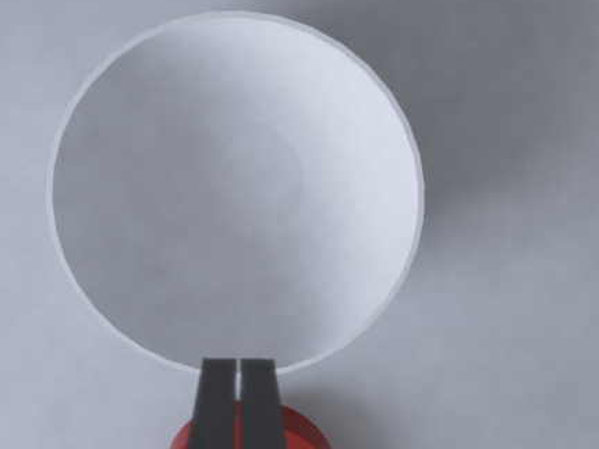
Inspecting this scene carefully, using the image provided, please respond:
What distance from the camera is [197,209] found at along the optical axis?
31.6 cm

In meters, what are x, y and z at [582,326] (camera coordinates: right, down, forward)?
(0.172, 0.061, 0.355)

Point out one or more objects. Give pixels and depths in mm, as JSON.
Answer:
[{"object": "bowl", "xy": [234, 193], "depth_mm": 314}]

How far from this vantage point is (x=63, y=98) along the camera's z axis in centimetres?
29.6

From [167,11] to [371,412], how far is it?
0.903 ft

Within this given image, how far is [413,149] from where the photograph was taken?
0.26m

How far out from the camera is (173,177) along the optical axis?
1.014 feet

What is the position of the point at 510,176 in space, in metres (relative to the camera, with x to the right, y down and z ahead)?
(0.121, -0.029, 0.325)

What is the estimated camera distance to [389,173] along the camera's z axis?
0.926 feet

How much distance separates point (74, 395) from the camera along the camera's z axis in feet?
1.15

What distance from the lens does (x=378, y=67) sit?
302 mm

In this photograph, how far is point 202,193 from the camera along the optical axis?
12.32 inches
